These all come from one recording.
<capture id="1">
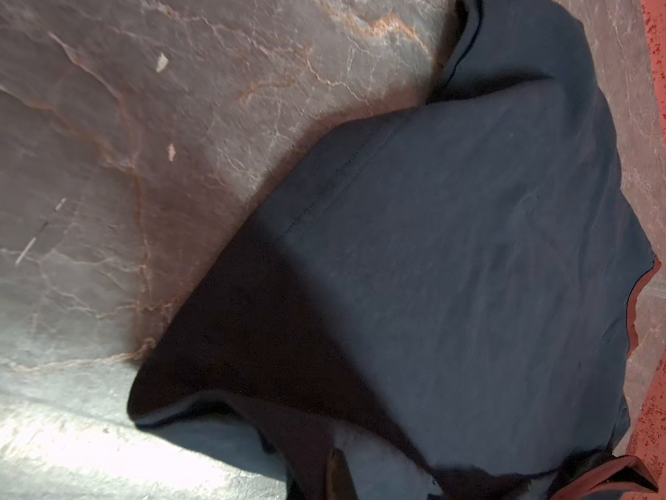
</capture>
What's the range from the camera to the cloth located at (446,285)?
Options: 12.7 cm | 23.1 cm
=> 23.1 cm
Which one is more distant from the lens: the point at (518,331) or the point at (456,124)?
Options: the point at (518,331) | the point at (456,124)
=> the point at (518,331)
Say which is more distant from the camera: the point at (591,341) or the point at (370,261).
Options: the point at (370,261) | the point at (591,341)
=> the point at (591,341)
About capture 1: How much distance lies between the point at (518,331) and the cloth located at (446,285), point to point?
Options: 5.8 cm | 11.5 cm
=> 11.5 cm
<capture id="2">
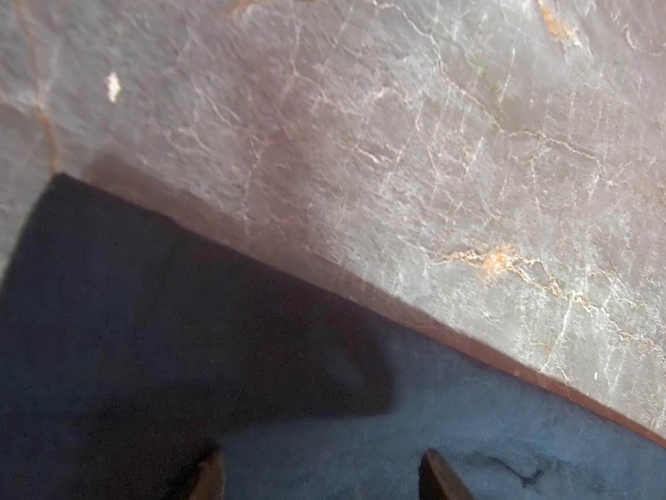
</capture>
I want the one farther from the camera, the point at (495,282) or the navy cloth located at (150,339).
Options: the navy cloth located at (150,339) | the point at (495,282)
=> the point at (495,282)
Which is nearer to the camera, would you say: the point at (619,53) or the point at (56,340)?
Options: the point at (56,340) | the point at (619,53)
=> the point at (56,340)
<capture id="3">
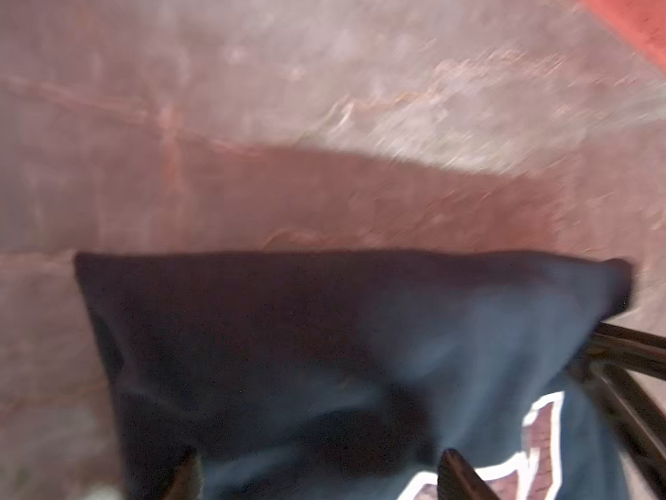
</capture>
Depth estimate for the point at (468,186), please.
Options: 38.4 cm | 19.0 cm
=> 19.0 cm
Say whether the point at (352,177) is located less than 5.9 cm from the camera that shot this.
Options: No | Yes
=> No
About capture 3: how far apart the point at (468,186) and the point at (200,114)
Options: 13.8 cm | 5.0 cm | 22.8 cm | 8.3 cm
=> 13.8 cm
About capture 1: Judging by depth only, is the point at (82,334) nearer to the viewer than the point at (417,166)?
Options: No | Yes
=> Yes
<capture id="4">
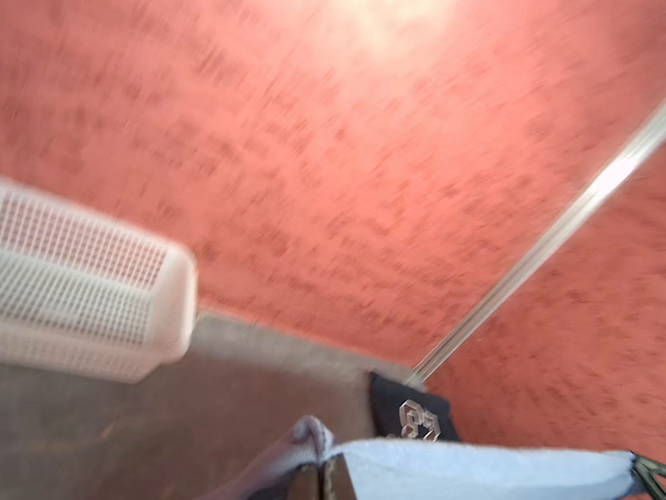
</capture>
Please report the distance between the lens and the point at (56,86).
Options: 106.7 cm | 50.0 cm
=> 50.0 cm
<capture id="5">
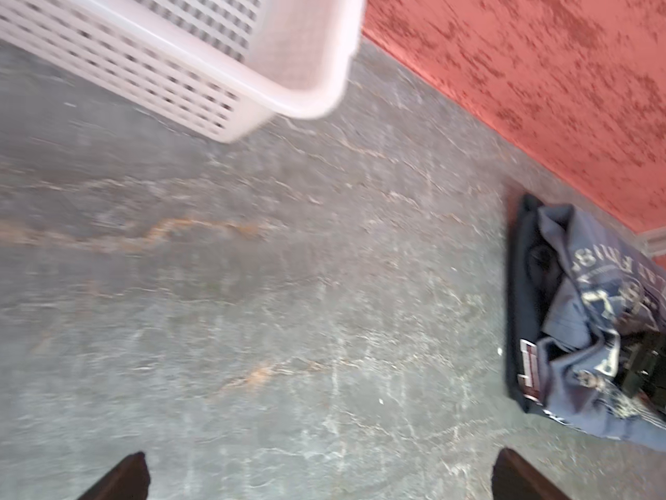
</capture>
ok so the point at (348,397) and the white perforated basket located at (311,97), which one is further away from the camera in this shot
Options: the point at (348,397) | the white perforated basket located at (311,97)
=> the point at (348,397)
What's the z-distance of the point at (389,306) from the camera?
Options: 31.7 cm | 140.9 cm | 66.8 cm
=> 31.7 cm
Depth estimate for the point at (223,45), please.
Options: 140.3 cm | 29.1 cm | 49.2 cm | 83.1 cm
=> 29.1 cm
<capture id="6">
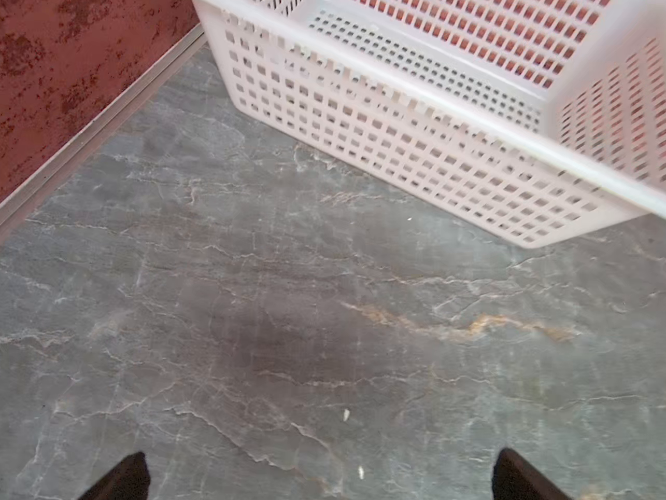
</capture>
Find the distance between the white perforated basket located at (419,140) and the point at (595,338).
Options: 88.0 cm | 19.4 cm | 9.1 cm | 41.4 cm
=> 19.4 cm
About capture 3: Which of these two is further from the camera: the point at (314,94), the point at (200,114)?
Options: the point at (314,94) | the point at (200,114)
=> the point at (314,94)
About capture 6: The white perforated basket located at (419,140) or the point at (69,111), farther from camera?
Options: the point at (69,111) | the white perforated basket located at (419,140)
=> the point at (69,111)
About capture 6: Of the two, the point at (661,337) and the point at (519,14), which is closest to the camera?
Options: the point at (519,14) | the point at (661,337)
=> the point at (661,337)
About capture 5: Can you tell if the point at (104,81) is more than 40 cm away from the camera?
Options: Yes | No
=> No
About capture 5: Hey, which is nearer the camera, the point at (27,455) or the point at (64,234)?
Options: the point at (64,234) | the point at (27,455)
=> the point at (27,455)
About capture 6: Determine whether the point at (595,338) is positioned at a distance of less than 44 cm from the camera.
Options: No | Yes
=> Yes
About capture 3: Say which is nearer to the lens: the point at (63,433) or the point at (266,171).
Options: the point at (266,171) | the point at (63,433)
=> the point at (63,433)
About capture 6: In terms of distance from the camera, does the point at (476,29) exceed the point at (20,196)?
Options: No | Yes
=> Yes
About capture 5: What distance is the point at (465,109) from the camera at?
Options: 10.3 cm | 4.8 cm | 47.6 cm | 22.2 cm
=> 47.6 cm
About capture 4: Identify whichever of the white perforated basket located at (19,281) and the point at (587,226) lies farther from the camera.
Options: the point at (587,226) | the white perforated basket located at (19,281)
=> the point at (587,226)
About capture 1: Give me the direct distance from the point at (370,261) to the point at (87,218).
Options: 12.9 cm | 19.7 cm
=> 12.9 cm
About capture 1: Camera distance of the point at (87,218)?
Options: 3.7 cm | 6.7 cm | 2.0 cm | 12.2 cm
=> 12.2 cm
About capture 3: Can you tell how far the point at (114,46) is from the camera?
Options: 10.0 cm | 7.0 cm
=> 10.0 cm
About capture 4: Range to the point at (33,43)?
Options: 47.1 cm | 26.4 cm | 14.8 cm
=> 47.1 cm
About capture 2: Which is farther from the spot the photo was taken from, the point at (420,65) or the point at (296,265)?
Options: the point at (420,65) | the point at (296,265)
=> the point at (420,65)
